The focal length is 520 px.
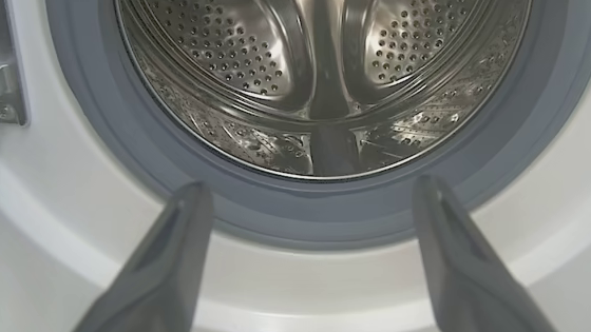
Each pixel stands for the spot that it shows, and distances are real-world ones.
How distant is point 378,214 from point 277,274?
0.092 m

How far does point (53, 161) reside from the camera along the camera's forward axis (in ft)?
1.135

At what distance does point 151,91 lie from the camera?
0.398 m

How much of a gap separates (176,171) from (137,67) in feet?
0.303

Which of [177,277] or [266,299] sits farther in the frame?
[266,299]

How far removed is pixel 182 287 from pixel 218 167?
0.327 m

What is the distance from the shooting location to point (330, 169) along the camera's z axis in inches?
17.17

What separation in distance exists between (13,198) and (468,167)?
1.023 ft

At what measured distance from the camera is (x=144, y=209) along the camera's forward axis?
368 mm

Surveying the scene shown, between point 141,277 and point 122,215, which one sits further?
point 122,215

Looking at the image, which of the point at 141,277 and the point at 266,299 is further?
the point at 266,299

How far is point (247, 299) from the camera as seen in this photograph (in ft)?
1.362

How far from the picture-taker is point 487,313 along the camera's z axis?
0.238 feet

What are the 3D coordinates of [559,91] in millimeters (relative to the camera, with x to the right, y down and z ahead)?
(171, -48, 322)

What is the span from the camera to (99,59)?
30.9 centimetres

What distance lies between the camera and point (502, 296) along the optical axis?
73 mm

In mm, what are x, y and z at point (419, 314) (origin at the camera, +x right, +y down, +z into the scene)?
(100, 120, 417)

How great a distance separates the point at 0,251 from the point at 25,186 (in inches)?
1.95

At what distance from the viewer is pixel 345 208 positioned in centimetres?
39.6

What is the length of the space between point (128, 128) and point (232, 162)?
4.43 inches

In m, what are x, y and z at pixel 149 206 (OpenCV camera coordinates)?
(-0.100, 0.028, 0.367)
